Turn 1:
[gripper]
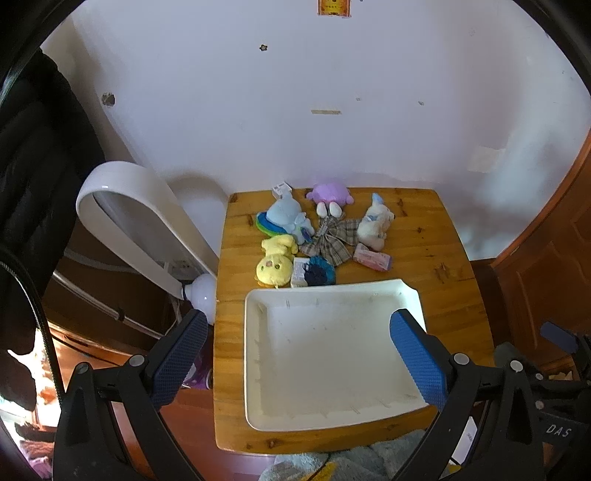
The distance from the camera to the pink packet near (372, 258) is 43 cm.
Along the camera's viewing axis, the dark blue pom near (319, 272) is 41 cm out.
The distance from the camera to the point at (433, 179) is 50 cm.
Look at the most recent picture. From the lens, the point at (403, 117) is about 37 cm away.
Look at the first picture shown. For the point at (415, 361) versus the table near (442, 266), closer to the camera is the point at (415, 361).
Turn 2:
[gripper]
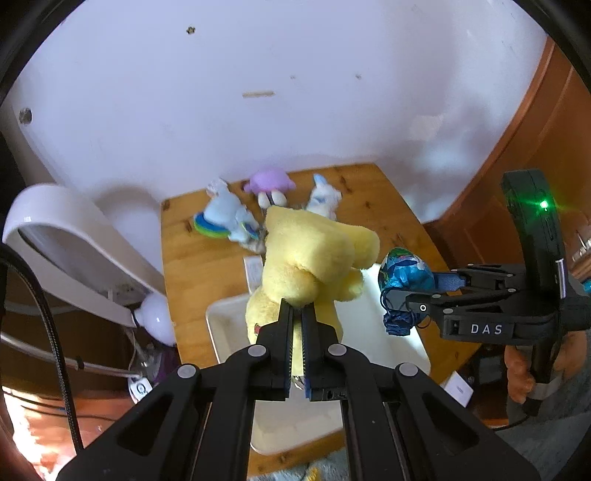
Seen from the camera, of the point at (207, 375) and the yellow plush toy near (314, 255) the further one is the yellow plush toy near (314, 255).
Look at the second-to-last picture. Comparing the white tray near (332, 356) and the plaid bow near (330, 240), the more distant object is the plaid bow.
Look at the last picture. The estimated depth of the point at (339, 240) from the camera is 11 cm.
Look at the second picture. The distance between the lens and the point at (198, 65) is 26 cm.
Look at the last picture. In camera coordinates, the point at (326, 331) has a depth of 9 cm.
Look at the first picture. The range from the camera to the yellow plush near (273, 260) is 42 cm.
